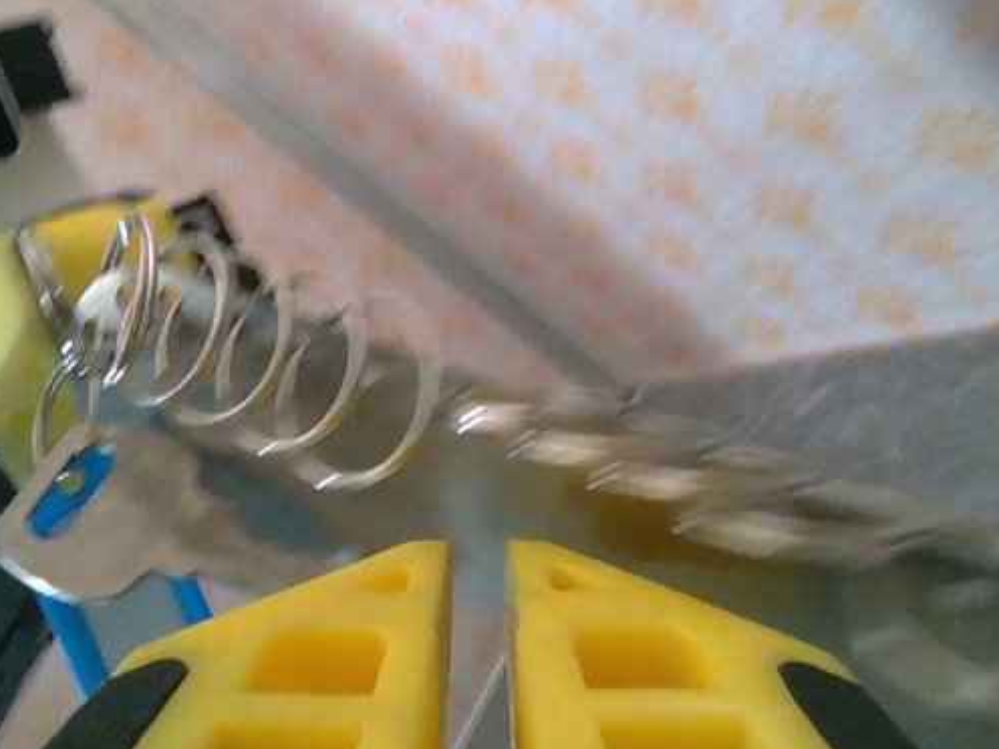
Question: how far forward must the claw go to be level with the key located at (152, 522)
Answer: ~0.028 m

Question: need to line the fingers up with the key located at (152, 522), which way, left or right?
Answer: left

